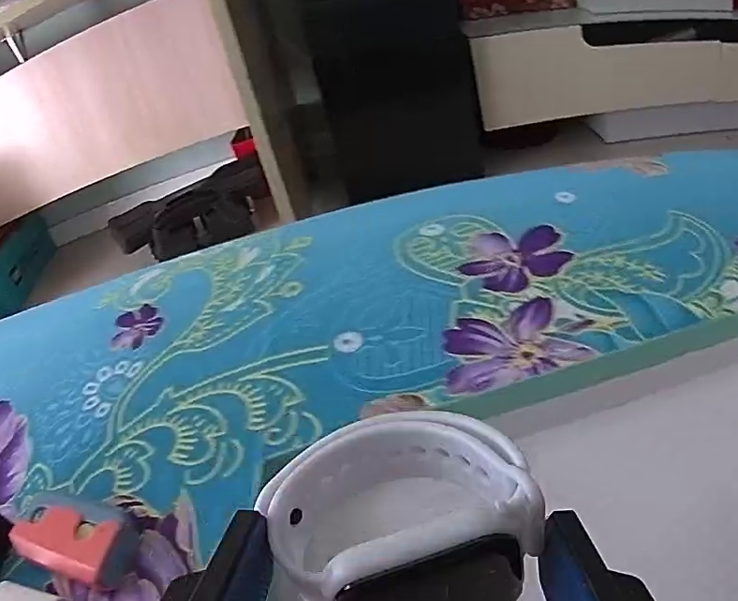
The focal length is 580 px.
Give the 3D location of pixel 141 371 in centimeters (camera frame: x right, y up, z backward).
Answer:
(-14.0, -4.1, -33.1)

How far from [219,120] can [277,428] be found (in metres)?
1.25

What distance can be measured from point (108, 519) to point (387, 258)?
219 millimetres

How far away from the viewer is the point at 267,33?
1.21m

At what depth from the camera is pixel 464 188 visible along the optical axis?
1.301 feet

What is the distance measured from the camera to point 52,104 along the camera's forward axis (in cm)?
126.5

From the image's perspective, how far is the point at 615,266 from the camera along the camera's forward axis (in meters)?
0.30

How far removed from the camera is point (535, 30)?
1.13 meters

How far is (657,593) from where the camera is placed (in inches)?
6.34

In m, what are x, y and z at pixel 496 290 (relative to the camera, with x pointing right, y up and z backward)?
(0.070, 0.006, -0.311)

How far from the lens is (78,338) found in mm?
380

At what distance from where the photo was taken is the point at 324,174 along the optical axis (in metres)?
1.46

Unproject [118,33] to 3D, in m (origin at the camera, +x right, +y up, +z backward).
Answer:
(-0.603, 0.659, -1.189)

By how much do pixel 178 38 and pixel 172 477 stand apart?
1249mm

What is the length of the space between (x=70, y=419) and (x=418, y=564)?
0.30 meters

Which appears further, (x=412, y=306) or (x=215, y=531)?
(x=412, y=306)

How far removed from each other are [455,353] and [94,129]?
137.7 cm

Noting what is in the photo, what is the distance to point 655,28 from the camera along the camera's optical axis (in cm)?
114.7

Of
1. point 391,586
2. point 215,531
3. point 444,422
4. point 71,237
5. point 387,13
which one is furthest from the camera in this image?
point 71,237

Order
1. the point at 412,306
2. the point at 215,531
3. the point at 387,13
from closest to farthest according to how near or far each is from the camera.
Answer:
the point at 215,531, the point at 412,306, the point at 387,13

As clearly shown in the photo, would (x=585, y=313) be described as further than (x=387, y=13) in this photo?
No

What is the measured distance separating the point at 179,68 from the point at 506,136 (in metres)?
0.82

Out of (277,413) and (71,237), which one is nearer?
(277,413)
